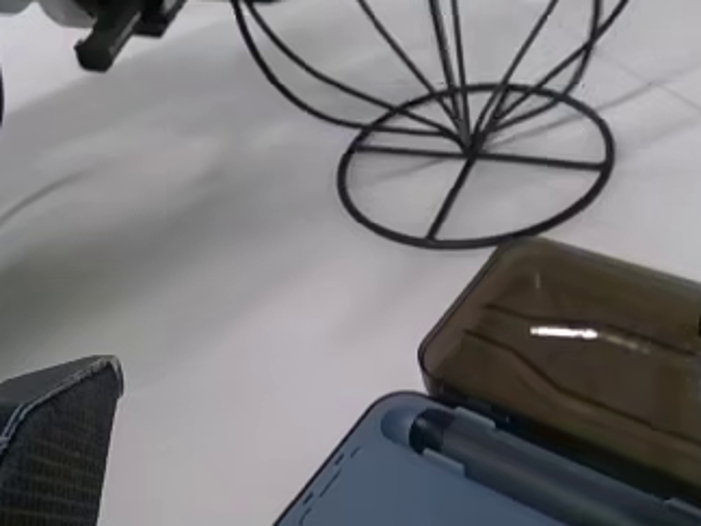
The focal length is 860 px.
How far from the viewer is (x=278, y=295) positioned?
365 millimetres

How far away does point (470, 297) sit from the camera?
0.335 m

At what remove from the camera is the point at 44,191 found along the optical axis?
17.98 inches

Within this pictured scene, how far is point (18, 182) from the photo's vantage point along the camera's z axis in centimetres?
46.7

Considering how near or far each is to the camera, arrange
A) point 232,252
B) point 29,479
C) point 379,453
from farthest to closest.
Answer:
1. point 232,252
2. point 379,453
3. point 29,479

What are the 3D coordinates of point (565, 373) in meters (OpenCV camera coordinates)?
(0.075, 0.039, 0.300)

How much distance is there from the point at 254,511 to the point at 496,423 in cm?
8.8

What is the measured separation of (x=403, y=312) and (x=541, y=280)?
55 mm

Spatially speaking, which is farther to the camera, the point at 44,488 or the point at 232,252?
the point at 232,252

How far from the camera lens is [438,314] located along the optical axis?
13.43 inches

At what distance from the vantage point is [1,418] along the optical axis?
0.236 ft

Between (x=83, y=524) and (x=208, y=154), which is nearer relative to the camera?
(x=83, y=524)

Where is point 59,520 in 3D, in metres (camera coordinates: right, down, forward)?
(-0.027, 0.024, 0.077)

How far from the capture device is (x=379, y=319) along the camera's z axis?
0.345 metres

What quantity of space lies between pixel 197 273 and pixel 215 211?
0.151ft

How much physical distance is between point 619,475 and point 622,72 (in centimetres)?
24.4

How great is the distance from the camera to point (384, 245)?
37.9 centimetres

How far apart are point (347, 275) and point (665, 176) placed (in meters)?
0.145

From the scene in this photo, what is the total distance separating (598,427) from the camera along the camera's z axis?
280 mm

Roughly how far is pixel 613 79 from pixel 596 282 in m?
0.159

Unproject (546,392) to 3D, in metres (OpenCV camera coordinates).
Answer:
(0.067, 0.045, 0.295)

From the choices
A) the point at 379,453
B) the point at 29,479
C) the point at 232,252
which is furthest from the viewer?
the point at 232,252

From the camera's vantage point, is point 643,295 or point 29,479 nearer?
point 29,479
